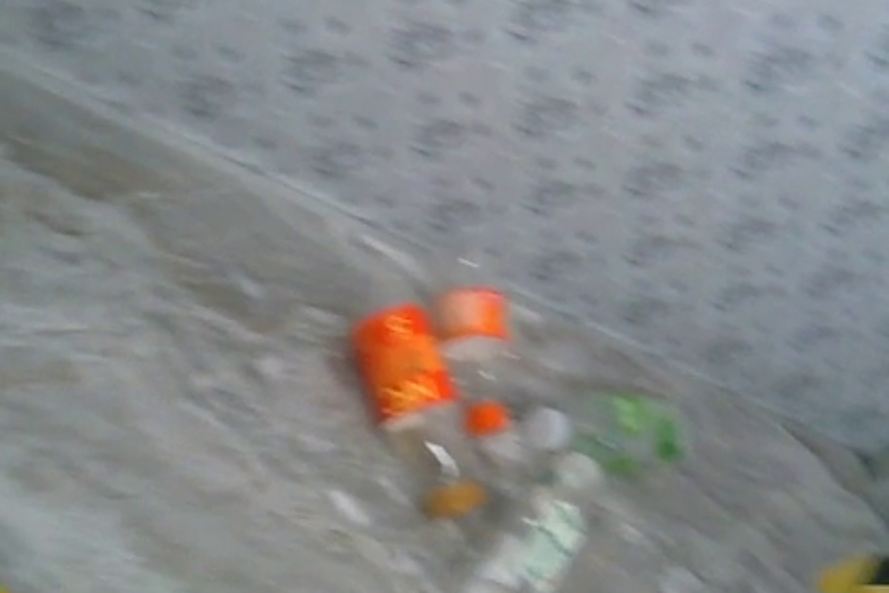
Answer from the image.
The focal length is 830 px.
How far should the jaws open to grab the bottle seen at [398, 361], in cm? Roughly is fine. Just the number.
6
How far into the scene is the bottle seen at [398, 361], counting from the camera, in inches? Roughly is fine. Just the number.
23
